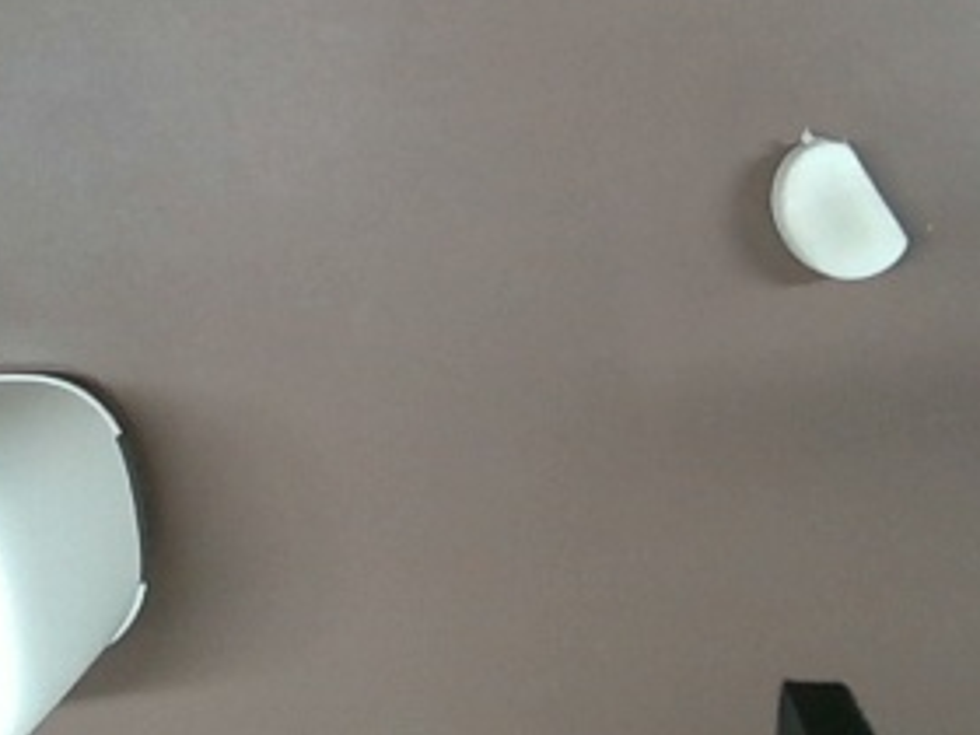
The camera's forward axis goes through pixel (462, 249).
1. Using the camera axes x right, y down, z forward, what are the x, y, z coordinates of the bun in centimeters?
(16.1, -1.6, 58.0)
